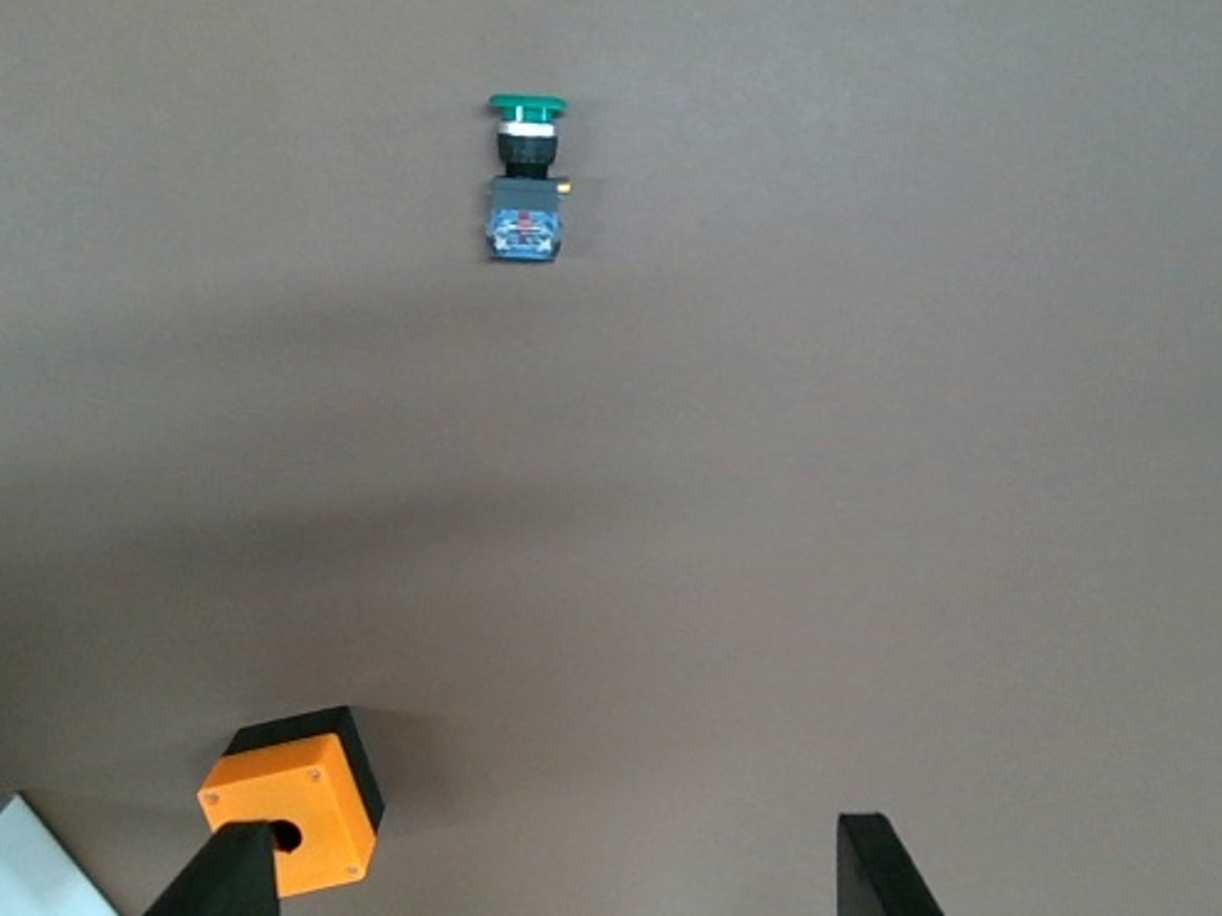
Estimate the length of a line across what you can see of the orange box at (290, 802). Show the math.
Physical size ≈ 9.8 cm
Opposite edges: (273, 721), (310, 890)
Size in pixels = √((310 - 273)² + (890 - 721)²) = 173 px
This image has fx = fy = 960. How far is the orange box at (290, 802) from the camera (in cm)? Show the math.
Depth = focal length · physical size / size in pixels = 960 · 9.8 / 173 = 54.4 cm
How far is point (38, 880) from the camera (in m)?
0.558
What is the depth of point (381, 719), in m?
0.576
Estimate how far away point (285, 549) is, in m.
0.542
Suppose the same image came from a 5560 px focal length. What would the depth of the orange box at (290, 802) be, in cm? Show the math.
Depth = focal length · physical size / size in pixels = 5560 · 9.8 / 173 = 315.0 cm
